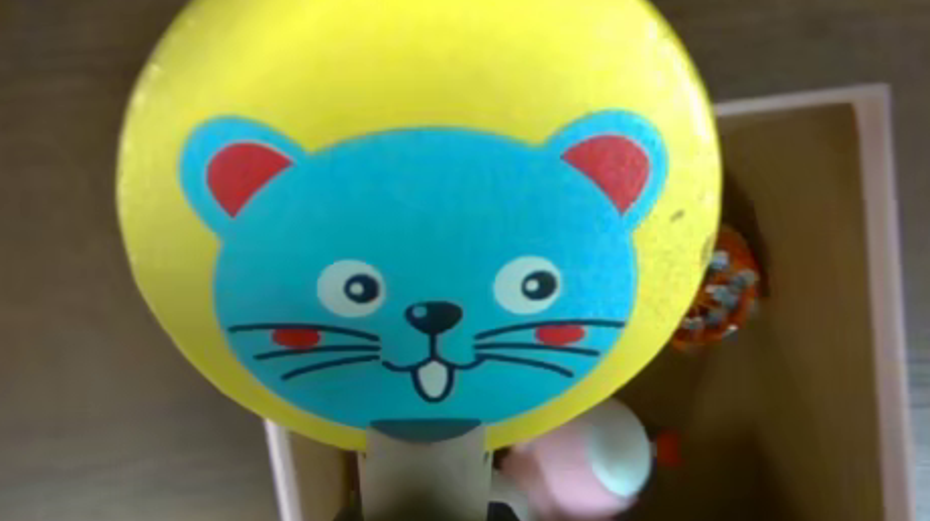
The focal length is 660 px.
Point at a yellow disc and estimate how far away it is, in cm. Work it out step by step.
Position in the image: (419, 182)
Endpoints: (118, 194), (716, 194)
Size in pixels = 716 - 118 = 598 px
True size ~ 6.7 cm
Depth = focal length * true size / size in pixels = 660 * 6.7 / 598 = 7.4 cm
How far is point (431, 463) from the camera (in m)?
0.08
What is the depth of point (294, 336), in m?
0.08
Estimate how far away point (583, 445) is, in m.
0.25
